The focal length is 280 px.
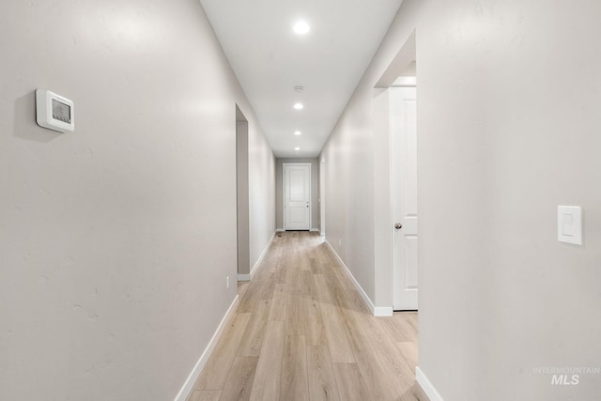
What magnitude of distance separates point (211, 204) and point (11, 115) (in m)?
1.58

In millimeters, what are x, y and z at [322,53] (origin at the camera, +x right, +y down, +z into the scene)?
(205, -1363, 2645)

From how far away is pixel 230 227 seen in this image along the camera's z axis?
2865 mm

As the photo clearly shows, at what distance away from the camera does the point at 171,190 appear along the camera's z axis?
1486mm

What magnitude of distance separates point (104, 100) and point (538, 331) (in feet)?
5.20

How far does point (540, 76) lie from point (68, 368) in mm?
1621

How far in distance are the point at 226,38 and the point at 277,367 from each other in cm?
257

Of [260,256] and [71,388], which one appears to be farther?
[260,256]

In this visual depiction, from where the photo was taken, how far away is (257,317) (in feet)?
8.93

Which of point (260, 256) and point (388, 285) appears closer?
point (388, 285)

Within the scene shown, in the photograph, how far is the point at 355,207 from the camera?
368cm

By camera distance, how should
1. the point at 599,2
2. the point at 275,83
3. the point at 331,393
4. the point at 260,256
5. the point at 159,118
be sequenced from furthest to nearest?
the point at 260,256 → the point at 275,83 → the point at 331,393 → the point at 159,118 → the point at 599,2

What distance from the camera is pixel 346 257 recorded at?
430 centimetres

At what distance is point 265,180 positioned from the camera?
5.94 meters

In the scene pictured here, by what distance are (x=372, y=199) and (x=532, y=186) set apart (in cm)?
191

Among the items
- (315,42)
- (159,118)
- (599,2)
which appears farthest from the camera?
(315,42)

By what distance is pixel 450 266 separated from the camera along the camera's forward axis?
1394mm

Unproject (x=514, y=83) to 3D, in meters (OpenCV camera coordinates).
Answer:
(0.72, -0.40, 0.96)

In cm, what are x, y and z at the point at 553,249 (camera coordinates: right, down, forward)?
(74, 14, 83)

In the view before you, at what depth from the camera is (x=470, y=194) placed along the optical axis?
1218 mm

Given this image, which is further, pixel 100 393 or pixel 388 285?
pixel 388 285

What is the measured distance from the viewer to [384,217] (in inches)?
108

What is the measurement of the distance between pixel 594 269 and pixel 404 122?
2336mm
